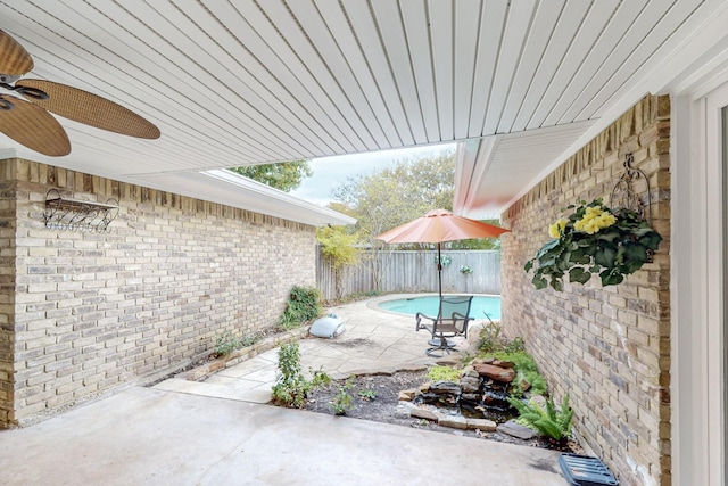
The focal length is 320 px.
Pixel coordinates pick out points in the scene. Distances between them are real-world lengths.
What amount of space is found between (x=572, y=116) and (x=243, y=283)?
547cm

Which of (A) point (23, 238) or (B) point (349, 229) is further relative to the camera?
(B) point (349, 229)

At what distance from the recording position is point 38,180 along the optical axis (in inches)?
118

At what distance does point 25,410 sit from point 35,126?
2866 millimetres

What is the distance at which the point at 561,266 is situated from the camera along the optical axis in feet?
6.15

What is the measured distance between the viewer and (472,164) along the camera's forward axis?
353cm

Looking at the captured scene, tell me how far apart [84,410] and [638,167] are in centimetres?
498

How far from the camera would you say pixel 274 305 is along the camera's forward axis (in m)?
6.93

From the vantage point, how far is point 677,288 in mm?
1587

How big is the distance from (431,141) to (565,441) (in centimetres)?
267

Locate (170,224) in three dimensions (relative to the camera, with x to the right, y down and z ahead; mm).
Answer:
(-2662, -250, 4445)

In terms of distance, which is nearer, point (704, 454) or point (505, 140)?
point (704, 454)

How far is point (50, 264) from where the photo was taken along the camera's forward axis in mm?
3088

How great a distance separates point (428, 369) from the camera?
4.56 m

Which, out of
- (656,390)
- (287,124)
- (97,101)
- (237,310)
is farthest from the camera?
(237,310)

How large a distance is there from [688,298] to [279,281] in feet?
21.6

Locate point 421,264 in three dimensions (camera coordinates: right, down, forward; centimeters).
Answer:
(236, 89, 1332)

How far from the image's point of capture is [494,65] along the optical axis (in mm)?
1572

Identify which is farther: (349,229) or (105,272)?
(349,229)

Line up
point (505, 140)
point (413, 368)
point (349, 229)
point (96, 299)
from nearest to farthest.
1. point (505, 140)
2. point (96, 299)
3. point (413, 368)
4. point (349, 229)

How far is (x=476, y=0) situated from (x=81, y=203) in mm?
3843

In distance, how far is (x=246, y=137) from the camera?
2.50 meters

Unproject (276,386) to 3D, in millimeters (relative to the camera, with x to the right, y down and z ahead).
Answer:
(-930, 1532, 3461)
